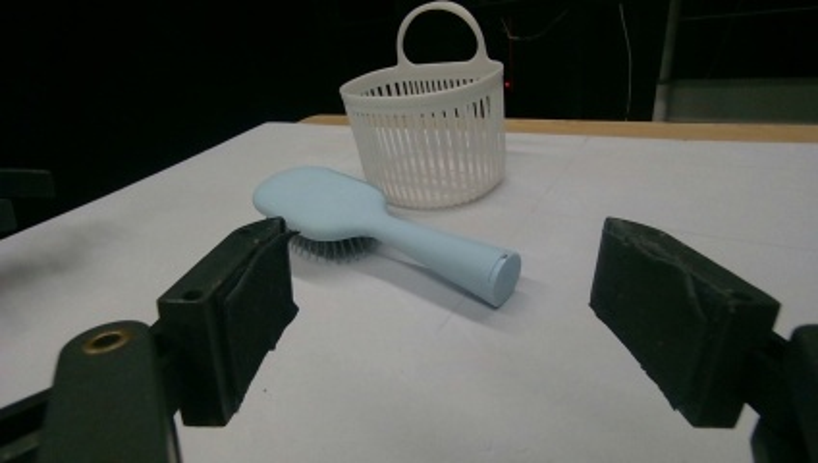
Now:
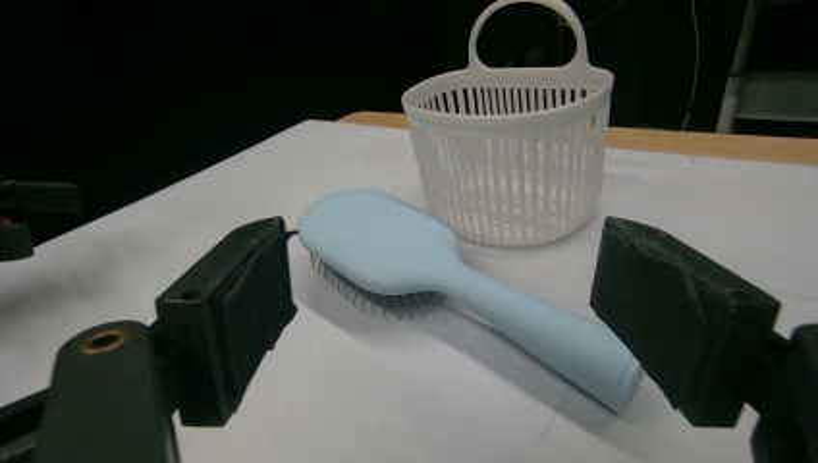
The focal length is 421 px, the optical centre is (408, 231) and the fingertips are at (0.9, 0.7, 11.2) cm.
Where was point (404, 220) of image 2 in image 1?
[341, 185]
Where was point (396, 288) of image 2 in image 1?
[334, 235]
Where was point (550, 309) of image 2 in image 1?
[447, 236]
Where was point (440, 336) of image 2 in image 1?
[370, 273]
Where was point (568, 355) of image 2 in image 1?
[458, 265]
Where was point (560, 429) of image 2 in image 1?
[454, 322]
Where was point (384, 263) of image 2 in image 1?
[324, 217]
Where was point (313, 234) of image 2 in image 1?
[266, 200]
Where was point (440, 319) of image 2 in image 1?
[371, 262]
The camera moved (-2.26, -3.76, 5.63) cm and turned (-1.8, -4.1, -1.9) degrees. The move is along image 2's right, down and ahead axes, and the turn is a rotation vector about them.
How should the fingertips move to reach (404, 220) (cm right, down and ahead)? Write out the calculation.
In image 1: (341, 185)
Lens distortion: small
Without the rotation = (341, 185) rotated by (1.8, 4.1, 1.9) degrees = (373, 170)
Shift in y = 170 - 220 = -50 px
Pixels from centre = 170 - 231 = -61 px
Depth = (focal length * move down - pixels from centre * move ahead) / shift = (421 * (-3.76) - (-61) * 5.63) / (-50) = (-1582.96 - (-343.43)) / (-50) = -1239.53 / (-50) = 24.8 cm
Right of the camera = (x - centre x) * depth / focal length = (404 - 408) * 24.8 / 421 = -0.2 cm
Down from the camera = (y - centre y) * depth / focal length = (220 - 231) * 24.8 / 421 = -0.6 cm
Offset = (right, down, depth) - fingertips = (-0.2, -0.6, 24.8) - (0.9, 0.7, 11.2) = (-1.1, -1.3, 13.6) cm
Between the fingers? no
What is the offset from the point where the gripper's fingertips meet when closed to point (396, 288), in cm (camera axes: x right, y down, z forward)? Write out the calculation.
In image 1: (334, 235)
Lens distortion: small
Without the rotation = (334, 235) rotated by (1.8, 4.1, 1.9) degrees = (365, 220)
Shift in y = 220 - 288 = -68 px
Pixels from centre = 220 - 231 = -11 px
Depth = (focal length * move down - pixels from centre * move ahead) / shift = (421 * (-3.76) - (-11) * 5.63) / (-68) = (-1582.96 - (-61.93)) / (-68) = -1521.03 / (-68) = 22.4 cm
Right of the camera = (x - centre x) * depth / focal length = (396 - 408) * 22.4 / 421 = -0.6 cm
Down from the camera = (y - centre y) * depth / focal length = (288 - 231) * 22.4 / 421 = 3.0 cm
Offset = (right, down, depth) - fingertips = (-0.6, 3.0, 22.4) - (0.9, 0.7, 11.2) = (-1.5, 2.3, 11.2) cm
Between the fingers? no
